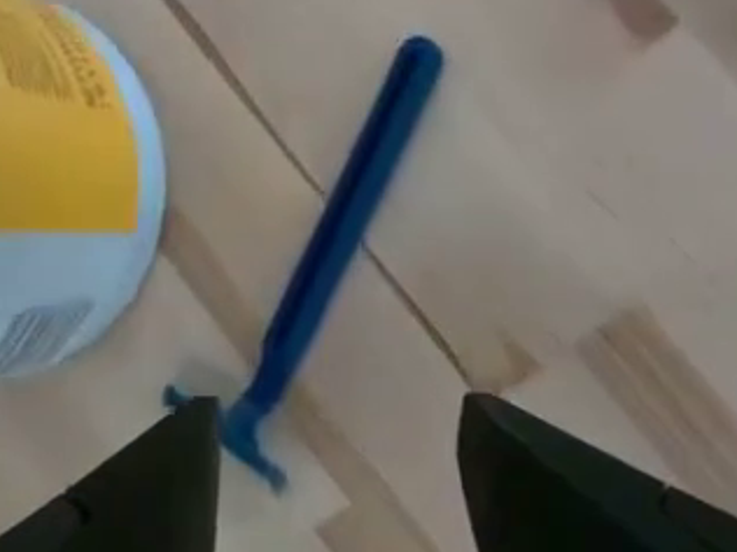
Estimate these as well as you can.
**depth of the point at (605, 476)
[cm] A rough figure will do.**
8cm

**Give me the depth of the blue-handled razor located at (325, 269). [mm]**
193mm

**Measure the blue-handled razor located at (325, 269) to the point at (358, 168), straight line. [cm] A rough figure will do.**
3cm

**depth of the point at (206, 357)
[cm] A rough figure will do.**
20cm

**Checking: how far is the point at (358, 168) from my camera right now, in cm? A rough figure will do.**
19cm

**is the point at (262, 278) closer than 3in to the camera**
nope

